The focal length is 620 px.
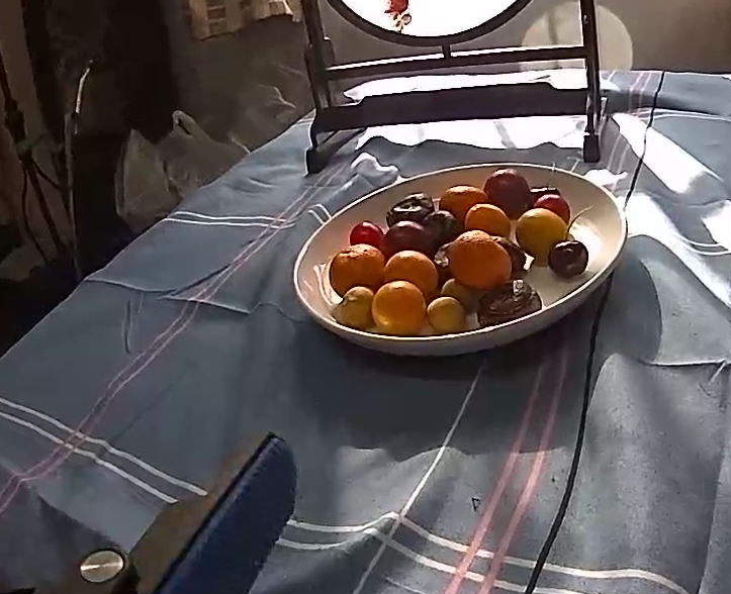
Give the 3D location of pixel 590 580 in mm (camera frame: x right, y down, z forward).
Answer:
(90, 125, 237)

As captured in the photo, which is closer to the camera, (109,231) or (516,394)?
(516,394)

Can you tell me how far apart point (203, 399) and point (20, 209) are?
2392 mm

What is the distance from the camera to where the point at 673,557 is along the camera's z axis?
227mm

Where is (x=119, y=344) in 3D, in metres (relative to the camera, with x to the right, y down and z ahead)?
(-0.222, 0.044, 0.525)

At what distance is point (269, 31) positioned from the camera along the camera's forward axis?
1566mm

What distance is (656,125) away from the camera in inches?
25.67

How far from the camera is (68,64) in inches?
69.65

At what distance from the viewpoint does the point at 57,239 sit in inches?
90.02

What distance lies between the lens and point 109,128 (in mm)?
1777

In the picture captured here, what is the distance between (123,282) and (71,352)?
4.28 inches

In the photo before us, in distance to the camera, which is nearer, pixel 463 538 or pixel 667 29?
pixel 463 538

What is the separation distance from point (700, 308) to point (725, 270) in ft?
0.22

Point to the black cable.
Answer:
[582, 413]

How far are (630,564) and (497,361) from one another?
0.585ft

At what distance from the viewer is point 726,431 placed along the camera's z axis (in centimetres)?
28.1

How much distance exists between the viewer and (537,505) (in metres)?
0.29
